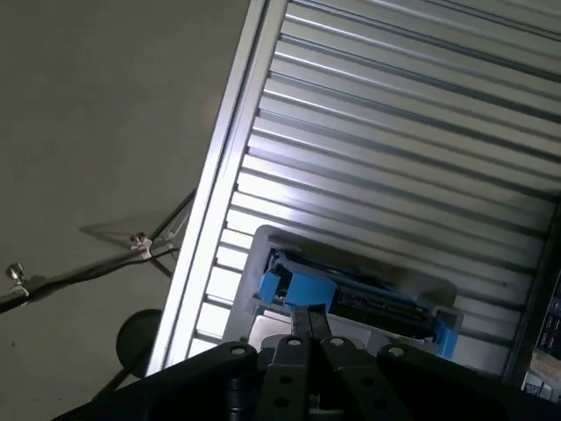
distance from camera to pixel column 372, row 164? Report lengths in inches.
14.1
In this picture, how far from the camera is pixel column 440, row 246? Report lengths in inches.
14.1
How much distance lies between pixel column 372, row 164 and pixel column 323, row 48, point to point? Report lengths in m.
0.130
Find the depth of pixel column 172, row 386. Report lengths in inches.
3.2
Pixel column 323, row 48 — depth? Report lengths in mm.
356
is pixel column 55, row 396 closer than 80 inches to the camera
Yep
